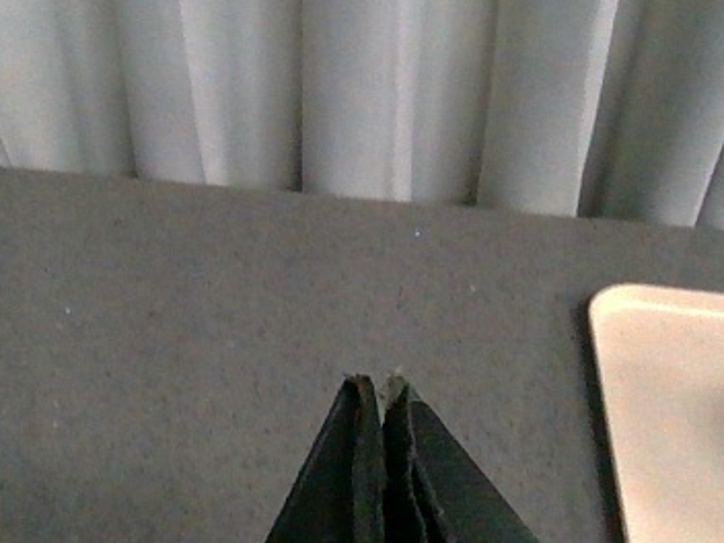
**Question:** Depth reading at the spot at pixel column 634, row 336?
Options: 15.1 centimetres | 48.7 centimetres | 27.1 centimetres
**Answer:** 48.7 centimetres

**Question:** depth of the spot at pixel column 46, row 435
Options: 58.9 centimetres | 39.7 centimetres
**Answer:** 39.7 centimetres

**Question:** Distance of the spot at pixel column 132, row 260 from the lens?
Options: 52.7 centimetres | 31.9 centimetres
**Answer:** 52.7 centimetres

**Question:** Of the spot at pixel column 716, row 541 and the spot at pixel column 107, row 138, is the latter farther from the camera?
Options: Yes | No
**Answer:** Yes

**Question:** Please tell me the depth of the spot at pixel column 198, row 161 as seen from the camera.
Options: 240.2 centimetres | 59.7 centimetres | 119.7 centimetres
**Answer:** 59.7 centimetres

**Question:** How far are the spot at pixel column 107, row 138 and the spot at pixel column 716, row 541 from each other?
Options: 22.2 centimetres | 48.3 centimetres | 105.0 centimetres
**Answer:** 48.3 centimetres

